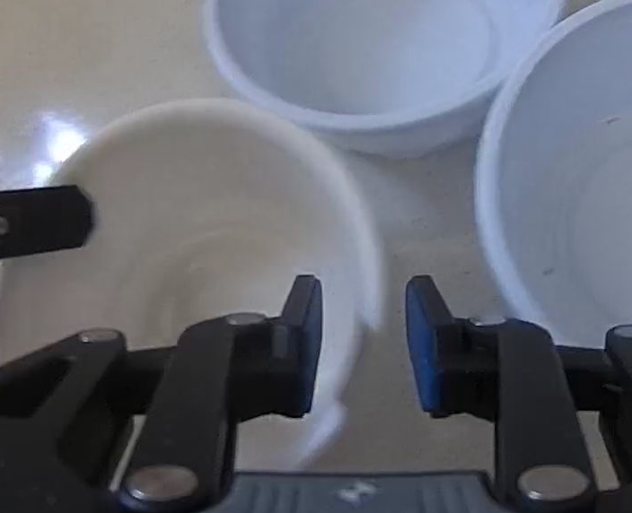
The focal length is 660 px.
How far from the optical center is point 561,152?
19.9 centimetres

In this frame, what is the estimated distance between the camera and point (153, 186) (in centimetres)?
19.3

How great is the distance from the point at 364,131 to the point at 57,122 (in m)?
0.159

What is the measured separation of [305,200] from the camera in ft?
0.602

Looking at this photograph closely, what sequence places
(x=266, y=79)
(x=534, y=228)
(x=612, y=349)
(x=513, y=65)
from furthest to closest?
1. (x=266, y=79)
2. (x=534, y=228)
3. (x=513, y=65)
4. (x=612, y=349)

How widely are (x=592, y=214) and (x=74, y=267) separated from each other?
0.518 ft

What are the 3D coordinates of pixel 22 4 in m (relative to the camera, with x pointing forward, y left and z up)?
(0.306, 0.156, 0.124)

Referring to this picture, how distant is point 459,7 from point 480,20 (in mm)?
11

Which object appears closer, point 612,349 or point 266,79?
point 612,349

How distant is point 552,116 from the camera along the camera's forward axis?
18.1cm

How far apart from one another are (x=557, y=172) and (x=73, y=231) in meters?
0.145

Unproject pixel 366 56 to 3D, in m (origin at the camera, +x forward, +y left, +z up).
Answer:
(0.235, -0.018, 0.073)

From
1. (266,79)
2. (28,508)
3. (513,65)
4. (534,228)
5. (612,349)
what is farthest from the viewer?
(266,79)

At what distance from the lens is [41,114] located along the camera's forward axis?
0.901ft

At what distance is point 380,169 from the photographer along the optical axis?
220 millimetres

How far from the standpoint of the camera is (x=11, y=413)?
3.05 inches

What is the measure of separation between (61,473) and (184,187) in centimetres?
14.2

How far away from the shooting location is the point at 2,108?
28.4 centimetres

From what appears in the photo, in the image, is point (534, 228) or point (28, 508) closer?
point (28, 508)

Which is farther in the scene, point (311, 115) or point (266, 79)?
point (266, 79)

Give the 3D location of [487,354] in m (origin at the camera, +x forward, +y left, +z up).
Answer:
(0.097, -0.025, -0.015)

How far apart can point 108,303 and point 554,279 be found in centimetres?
13.4

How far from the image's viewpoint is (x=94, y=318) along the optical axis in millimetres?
193
